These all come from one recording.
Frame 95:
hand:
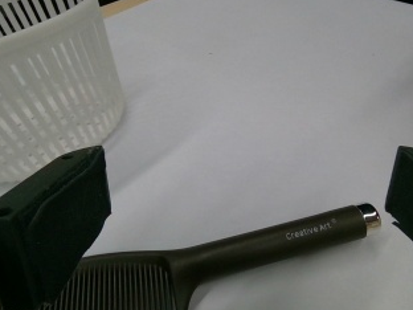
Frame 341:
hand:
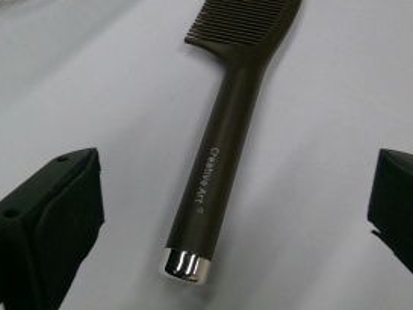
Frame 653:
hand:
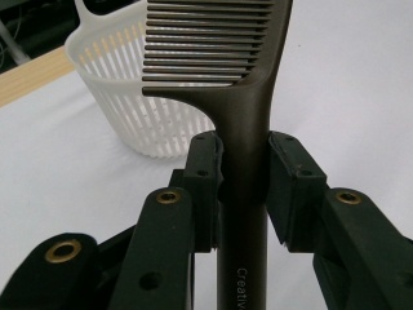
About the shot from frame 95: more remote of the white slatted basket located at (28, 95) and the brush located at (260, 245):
the white slatted basket
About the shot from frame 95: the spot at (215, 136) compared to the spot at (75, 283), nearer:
the spot at (75, 283)
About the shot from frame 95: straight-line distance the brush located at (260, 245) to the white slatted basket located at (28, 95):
15.4 cm
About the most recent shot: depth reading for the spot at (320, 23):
35.8 cm
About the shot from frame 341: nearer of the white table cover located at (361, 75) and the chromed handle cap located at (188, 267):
the chromed handle cap
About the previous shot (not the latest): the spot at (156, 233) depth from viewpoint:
14.3 cm
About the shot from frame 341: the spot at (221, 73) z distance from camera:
17.4 cm
